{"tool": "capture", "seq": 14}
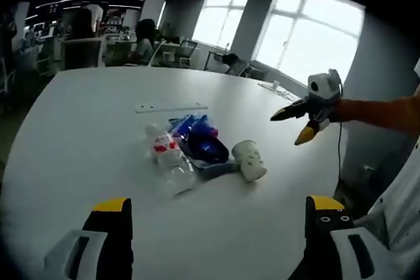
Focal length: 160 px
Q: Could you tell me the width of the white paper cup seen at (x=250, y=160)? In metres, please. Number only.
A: 0.055
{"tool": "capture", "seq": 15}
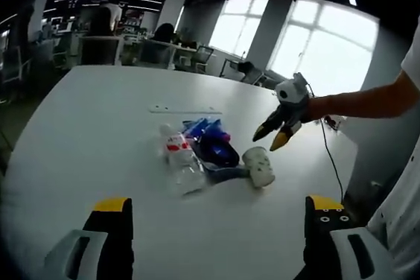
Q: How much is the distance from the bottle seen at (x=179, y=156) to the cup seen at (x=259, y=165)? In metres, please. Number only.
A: 0.179
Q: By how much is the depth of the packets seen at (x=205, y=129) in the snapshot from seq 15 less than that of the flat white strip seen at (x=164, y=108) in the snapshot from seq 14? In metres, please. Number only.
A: 0.103
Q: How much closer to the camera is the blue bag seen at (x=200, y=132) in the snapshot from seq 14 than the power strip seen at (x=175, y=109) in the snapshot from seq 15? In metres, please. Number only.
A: 0.132
